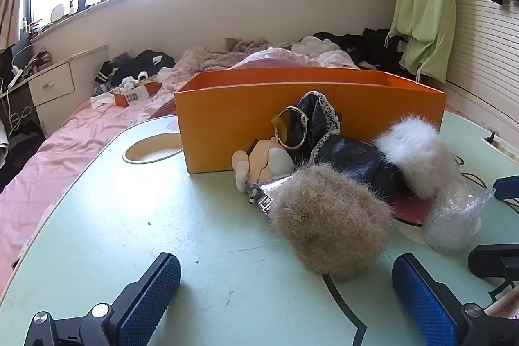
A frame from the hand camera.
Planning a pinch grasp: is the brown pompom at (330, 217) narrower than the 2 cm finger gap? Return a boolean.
false

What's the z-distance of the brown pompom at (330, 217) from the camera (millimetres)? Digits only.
93

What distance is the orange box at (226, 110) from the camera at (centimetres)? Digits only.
17.6

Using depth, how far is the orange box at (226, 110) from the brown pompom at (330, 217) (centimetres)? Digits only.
12.3

